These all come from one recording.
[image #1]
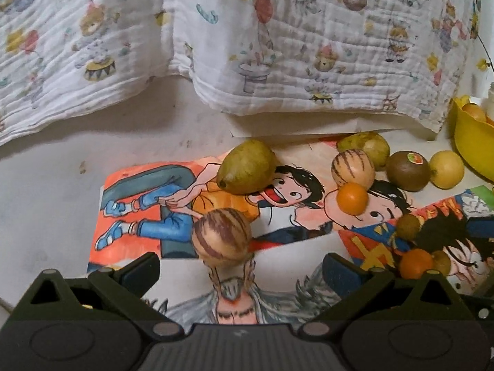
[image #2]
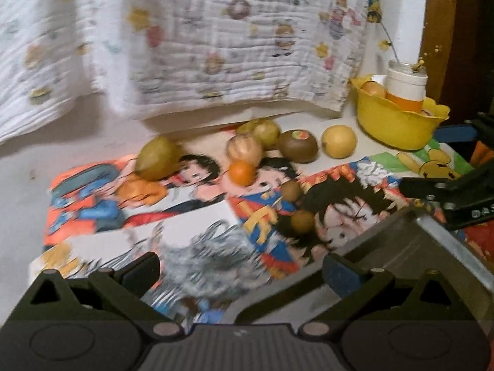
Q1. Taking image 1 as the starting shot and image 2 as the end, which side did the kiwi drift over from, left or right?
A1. right

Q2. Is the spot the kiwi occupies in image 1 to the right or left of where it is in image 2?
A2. right

